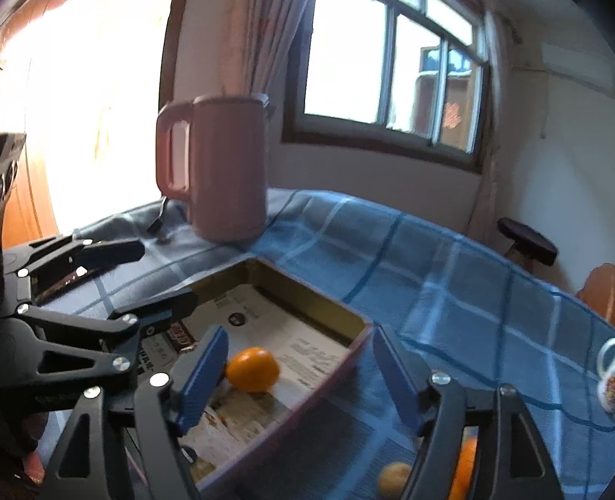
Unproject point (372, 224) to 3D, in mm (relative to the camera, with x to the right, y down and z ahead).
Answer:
(105, -42, 397)

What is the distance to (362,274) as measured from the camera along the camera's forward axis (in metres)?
0.34

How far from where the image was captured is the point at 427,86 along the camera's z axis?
4.448 ft

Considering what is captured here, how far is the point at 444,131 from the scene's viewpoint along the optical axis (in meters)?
1.62

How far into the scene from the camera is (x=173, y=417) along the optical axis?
5.6cm

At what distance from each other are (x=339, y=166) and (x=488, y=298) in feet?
3.64

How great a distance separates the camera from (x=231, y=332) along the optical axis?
0.739 feet

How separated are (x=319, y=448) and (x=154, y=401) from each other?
0.442 ft

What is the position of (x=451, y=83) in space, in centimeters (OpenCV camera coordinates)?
(113.6, -132.2, 142.3)

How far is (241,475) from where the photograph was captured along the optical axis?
111 mm

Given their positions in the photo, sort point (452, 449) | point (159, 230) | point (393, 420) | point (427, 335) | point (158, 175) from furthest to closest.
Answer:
point (159, 230) > point (158, 175) > point (427, 335) > point (393, 420) > point (452, 449)

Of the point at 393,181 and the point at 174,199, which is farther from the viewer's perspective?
the point at 393,181

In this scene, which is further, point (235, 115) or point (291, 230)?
point (291, 230)

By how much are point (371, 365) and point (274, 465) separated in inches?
4.93

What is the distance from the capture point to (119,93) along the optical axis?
715 millimetres

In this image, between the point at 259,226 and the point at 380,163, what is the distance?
1.18m

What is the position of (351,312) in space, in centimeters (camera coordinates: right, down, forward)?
(3.7, 5.2, 20.6)

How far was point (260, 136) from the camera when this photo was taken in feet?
1.16

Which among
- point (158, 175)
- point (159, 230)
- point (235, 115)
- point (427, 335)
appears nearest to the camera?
point (427, 335)

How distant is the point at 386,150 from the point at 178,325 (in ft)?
4.68

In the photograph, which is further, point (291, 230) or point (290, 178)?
point (290, 178)

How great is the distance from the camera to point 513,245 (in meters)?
1.52

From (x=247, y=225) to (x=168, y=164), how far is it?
0.553ft
